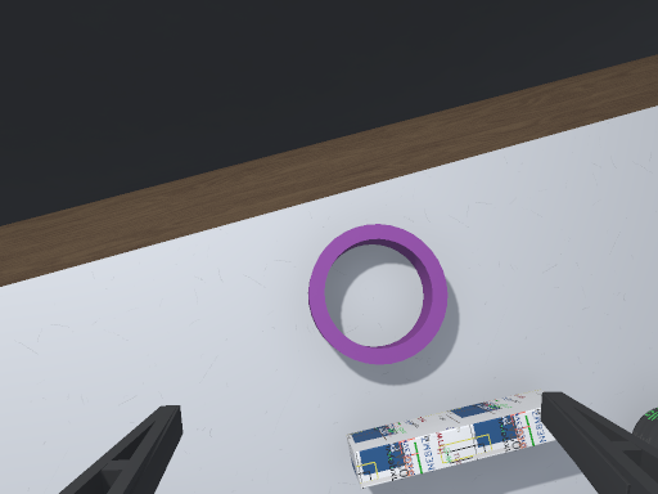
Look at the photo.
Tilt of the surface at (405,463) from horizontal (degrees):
0
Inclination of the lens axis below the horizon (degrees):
80
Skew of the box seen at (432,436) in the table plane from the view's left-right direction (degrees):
12
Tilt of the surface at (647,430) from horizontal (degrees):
90
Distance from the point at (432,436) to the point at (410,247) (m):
0.124
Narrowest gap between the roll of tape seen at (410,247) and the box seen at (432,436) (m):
0.044
